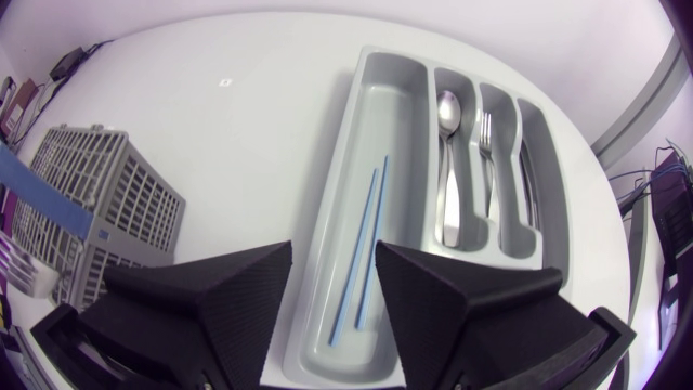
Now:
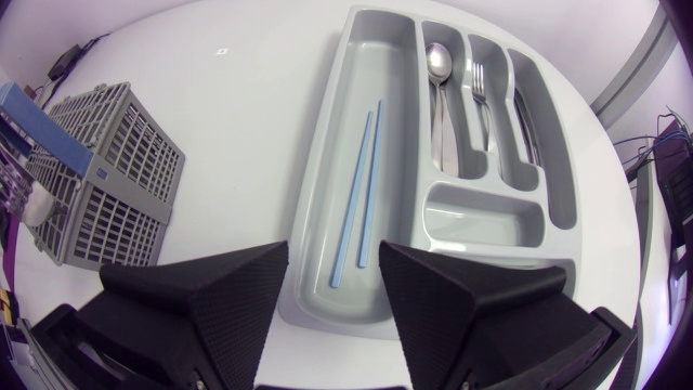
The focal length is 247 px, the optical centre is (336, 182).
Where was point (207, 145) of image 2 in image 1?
[208, 192]
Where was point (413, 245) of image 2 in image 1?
hidden
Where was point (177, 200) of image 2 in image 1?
[177, 247]
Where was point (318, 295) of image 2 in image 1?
[318, 353]
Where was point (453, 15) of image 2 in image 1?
[464, 57]
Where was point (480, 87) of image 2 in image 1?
[486, 140]
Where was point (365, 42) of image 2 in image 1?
[374, 85]
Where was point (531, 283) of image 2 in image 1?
on the gripper
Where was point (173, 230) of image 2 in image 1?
hidden
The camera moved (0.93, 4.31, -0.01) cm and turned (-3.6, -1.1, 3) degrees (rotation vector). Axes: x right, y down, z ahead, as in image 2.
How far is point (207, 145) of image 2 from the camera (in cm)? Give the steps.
In image 1: (208, 192)
Lens distortion: too large to triangulate
Estimated depth: about 24.4 cm
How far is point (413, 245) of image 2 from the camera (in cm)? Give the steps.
In image 1: hidden, so can't triangulate
Estimated depth: about 16.1 cm
